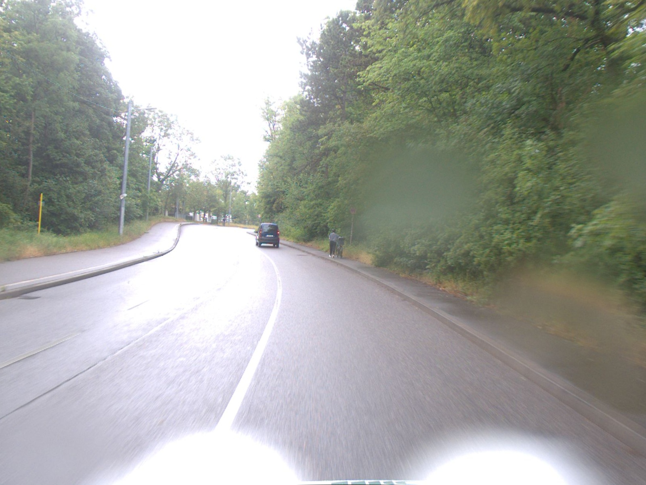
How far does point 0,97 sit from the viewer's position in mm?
29089

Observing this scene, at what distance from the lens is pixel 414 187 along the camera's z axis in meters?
23.2

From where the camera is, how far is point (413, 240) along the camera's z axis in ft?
70.1

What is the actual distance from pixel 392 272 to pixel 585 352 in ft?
51.9

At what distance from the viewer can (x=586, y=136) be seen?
11.1 metres

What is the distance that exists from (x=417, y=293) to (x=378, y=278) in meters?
5.22

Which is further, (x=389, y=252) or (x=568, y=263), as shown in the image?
(x=389, y=252)

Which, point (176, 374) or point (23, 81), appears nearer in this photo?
point (176, 374)

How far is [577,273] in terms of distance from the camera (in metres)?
10.0

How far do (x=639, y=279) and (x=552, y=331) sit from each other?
1.52 meters

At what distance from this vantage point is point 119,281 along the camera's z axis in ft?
64.0

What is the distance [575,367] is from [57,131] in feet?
130

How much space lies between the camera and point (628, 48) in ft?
21.6

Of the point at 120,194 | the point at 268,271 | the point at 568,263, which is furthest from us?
the point at 120,194

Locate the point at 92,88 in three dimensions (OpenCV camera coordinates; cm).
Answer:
(-1559, -990, 4473)

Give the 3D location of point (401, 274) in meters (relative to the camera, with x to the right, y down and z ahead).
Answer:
(2.77, 1.07, 22.86)

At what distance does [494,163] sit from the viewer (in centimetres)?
1543

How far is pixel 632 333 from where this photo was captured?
26.1 ft

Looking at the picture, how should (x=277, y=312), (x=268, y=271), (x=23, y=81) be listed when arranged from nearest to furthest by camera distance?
1. (x=277, y=312)
2. (x=268, y=271)
3. (x=23, y=81)

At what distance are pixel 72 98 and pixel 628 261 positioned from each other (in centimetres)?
4036

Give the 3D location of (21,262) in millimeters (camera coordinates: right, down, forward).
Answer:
(-9892, 619, 21846)

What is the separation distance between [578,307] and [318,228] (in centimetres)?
4054

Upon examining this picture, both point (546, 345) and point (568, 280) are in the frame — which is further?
point (568, 280)
